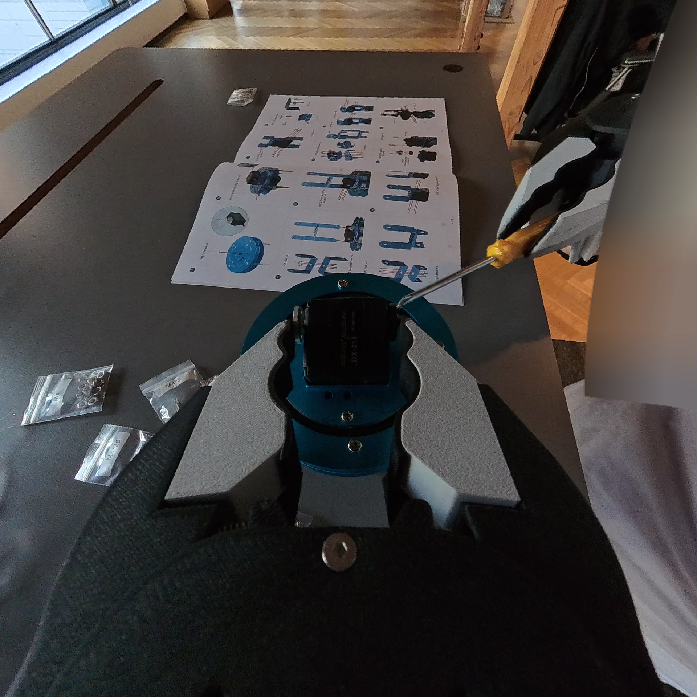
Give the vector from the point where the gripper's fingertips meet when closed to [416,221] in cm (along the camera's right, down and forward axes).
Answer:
(7.5, -12.3, 16.4)

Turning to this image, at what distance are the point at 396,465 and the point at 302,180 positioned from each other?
359 mm

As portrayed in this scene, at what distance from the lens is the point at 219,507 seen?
0.062m

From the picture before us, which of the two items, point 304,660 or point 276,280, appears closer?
point 304,660

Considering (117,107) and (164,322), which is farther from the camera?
(117,107)

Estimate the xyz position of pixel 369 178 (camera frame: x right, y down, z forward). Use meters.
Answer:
(0.024, -0.201, 0.346)

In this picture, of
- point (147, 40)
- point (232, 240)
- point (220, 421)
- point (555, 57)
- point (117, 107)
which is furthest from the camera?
point (147, 40)

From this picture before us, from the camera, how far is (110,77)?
551 mm

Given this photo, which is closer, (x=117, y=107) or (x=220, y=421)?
(x=220, y=421)

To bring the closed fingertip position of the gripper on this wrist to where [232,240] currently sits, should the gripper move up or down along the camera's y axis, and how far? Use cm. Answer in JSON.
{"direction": "up", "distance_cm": 10.2}

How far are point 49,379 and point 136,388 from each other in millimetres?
76

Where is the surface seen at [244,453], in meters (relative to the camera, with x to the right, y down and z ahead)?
(-0.025, 0.026, 0.072)

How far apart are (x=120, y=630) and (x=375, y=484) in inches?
6.80

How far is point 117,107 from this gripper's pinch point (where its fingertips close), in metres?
0.637

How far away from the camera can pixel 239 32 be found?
4.104m

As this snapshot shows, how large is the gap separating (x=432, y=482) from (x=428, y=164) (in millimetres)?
417

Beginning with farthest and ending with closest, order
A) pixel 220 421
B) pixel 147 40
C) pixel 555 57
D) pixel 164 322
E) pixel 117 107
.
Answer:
pixel 147 40 > pixel 555 57 > pixel 117 107 > pixel 164 322 > pixel 220 421

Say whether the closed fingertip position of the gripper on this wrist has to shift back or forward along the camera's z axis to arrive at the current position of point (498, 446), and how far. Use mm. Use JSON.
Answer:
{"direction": "back", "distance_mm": 80}

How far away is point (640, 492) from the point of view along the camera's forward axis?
0.232 m

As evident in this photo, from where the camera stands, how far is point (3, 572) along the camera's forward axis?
0.584ft

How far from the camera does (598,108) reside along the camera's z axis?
0.706 feet

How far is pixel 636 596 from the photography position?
236 mm

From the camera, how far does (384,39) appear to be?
3844mm

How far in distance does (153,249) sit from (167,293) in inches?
2.76

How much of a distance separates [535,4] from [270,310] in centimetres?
271.4

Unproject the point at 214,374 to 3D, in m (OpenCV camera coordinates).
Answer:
(-0.111, 0.021, 0.242)

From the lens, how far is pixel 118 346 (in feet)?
0.843
